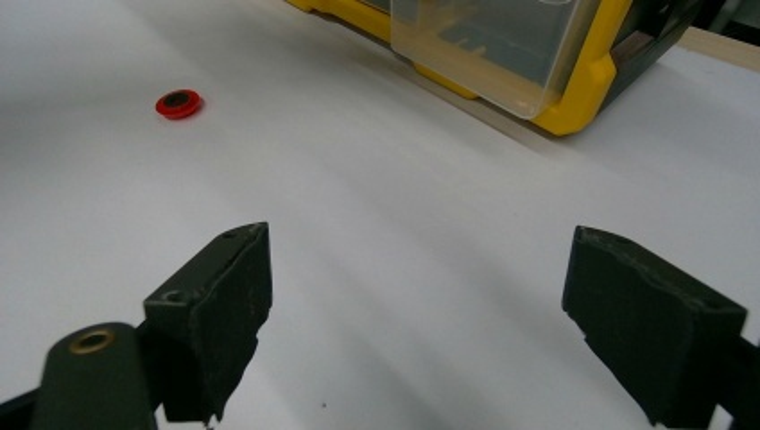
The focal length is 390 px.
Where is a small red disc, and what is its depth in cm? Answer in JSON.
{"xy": [180, 103], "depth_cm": 27.1}
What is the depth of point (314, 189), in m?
0.225
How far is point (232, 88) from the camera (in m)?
0.289
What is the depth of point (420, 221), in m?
0.209
